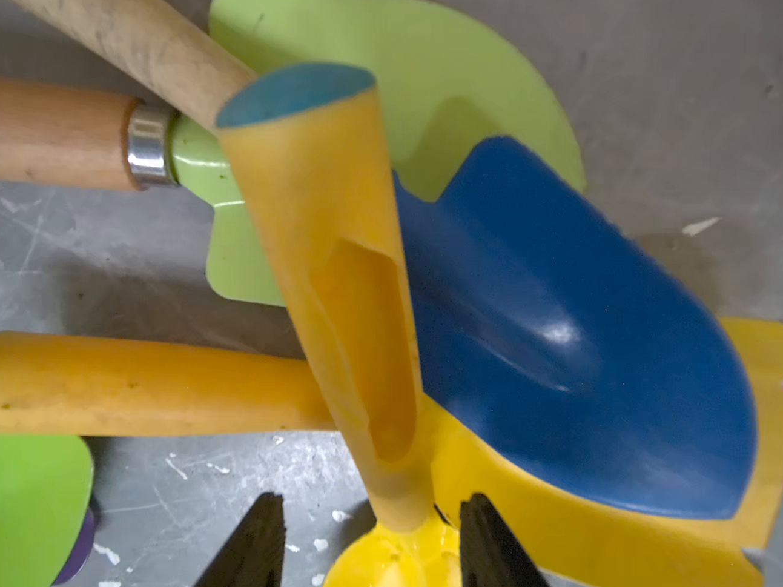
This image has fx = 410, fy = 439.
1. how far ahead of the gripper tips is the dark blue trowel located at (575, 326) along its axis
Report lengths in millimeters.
about 16 millimeters
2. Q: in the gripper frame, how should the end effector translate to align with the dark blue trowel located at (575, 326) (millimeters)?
right 48 millimeters and up 39 millimeters
